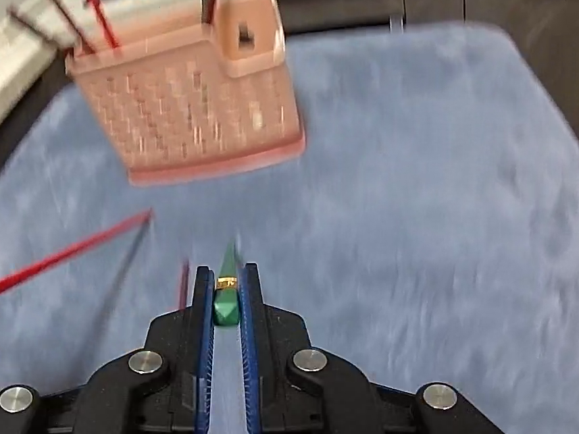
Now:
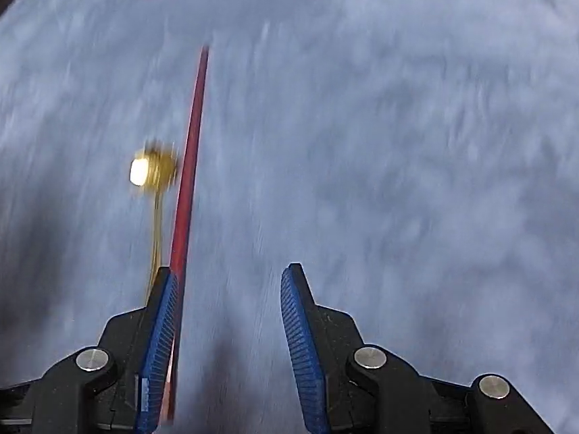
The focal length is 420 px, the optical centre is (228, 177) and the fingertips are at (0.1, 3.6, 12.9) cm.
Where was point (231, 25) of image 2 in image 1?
[208, 235]
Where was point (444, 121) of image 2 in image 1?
[386, 344]
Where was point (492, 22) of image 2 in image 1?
[450, 217]
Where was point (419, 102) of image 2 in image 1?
[365, 327]
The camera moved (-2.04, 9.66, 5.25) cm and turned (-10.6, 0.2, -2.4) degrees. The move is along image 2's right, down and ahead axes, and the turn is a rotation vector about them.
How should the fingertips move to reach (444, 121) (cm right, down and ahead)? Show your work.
Same point in image 1: (386, 344)
Lens distortion: too large to triangulate
Depth by eye ≈ 20.7 cm
Right of the camera ≈ 11.9 cm
Down from the camera ≈ -3.1 cm
From the fingertips = (right, down, depth) − fingertips = (11.9, -3.1, 20.7) − (0.1, 3.6, 12.9) = (11.8, -6.7, 7.8) cm
Between the fingers? no
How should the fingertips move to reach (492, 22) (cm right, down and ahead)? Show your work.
Same point in image 1: (450, 217)
Lens distortion: too large to triangulate
Depth by eye ≈ 24.2 cm
Right of the camera ≈ 19.0 cm
Down from the camera ≈ -11.1 cm
From the fingertips = (right, down, depth) − fingertips = (19.0, -11.1, 24.2) − (0.1, 3.6, 12.9) = (18.9, -14.7, 11.3) cm
Between the fingers? no
